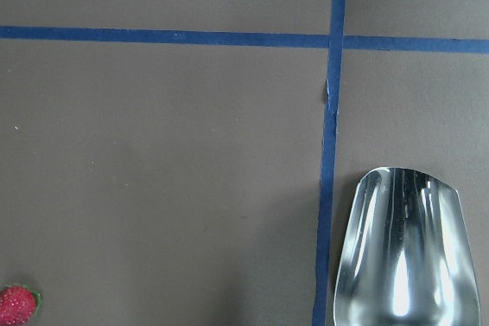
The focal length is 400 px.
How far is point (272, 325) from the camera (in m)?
0.316
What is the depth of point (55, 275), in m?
0.327
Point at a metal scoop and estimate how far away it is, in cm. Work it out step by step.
Pixel: (405, 269)
Edge pixels: (339, 267), (473, 267)
Apparent span = 473 − 339 = 134 px
Physical span ≈ 9.5 cm
Depth = focal length × physical span / apparent span = 400 × 9.5 / 134 = 28.4 cm
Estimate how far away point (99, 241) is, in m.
0.323
